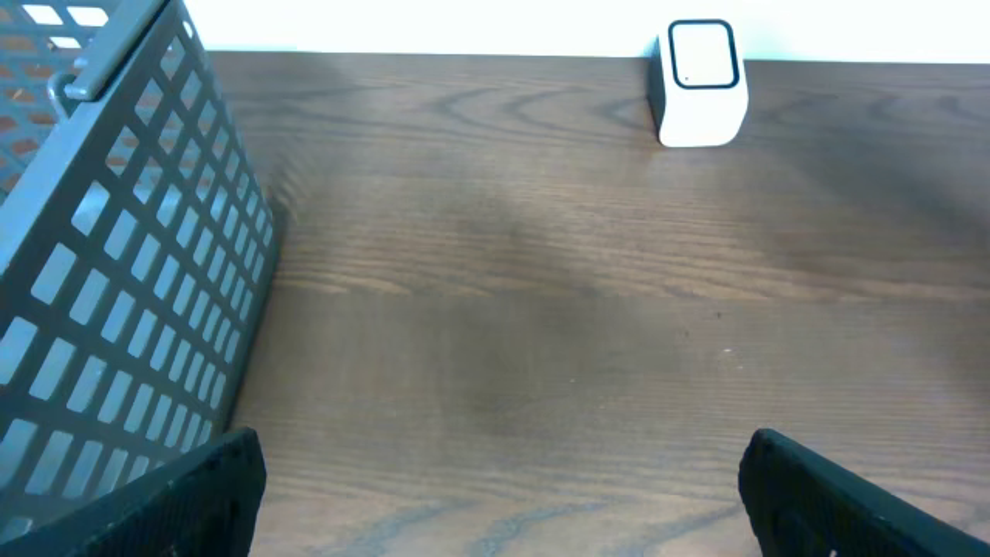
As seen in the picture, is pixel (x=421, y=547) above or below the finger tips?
below
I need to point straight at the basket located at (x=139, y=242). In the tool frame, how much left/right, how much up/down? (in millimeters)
left: 196 and down: 29
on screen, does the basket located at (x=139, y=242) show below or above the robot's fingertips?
above
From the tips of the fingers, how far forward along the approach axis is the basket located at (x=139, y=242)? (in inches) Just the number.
7.1
